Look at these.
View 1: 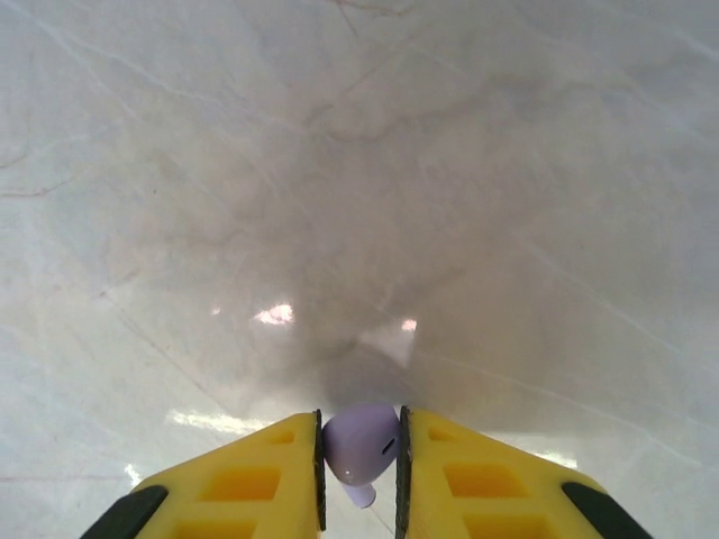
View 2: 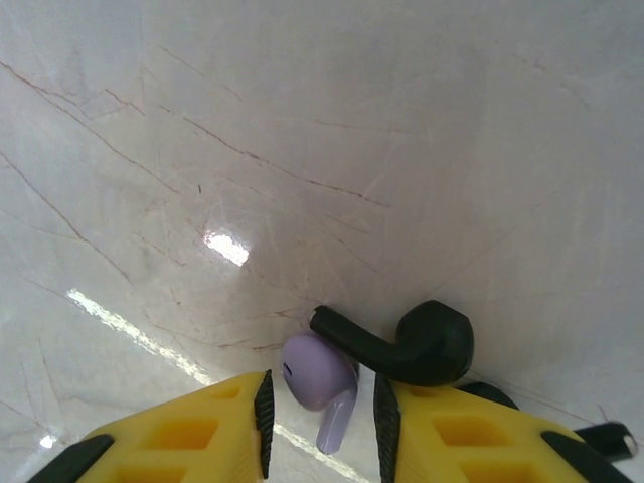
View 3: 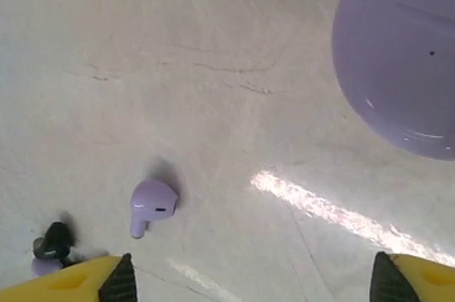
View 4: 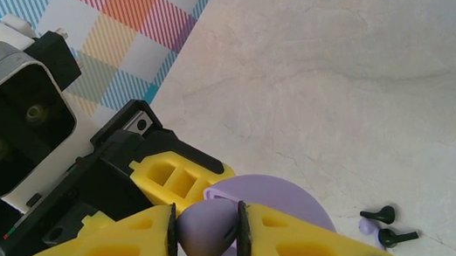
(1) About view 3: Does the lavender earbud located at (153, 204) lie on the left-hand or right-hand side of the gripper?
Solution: left
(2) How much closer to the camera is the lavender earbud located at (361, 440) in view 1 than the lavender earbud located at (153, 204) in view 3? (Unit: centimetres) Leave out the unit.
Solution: 8.8
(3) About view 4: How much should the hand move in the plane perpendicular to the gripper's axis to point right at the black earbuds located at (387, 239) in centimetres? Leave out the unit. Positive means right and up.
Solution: [16.4, -18.0]
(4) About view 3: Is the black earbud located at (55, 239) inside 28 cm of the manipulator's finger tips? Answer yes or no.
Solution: yes
